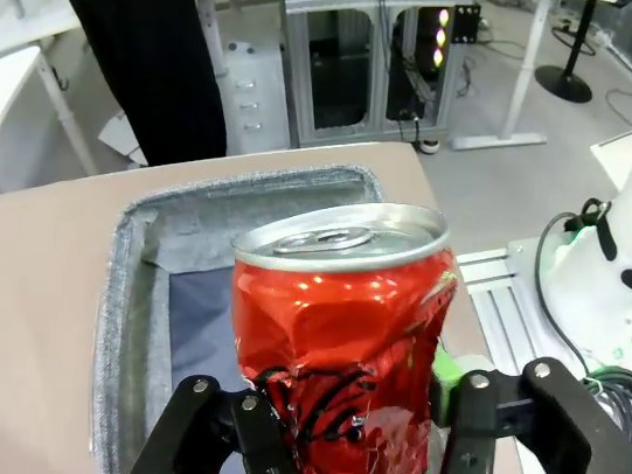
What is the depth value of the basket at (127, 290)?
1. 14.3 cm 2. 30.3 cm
2

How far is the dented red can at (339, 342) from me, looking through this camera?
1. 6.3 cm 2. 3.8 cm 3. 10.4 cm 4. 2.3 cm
3

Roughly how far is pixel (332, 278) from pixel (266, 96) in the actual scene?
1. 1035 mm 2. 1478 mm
2

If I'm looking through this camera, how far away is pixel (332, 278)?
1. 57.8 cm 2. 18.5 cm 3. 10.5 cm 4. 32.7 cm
3

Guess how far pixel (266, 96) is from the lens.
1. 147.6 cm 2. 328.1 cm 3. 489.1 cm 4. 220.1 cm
1

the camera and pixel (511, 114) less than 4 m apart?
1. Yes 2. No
1

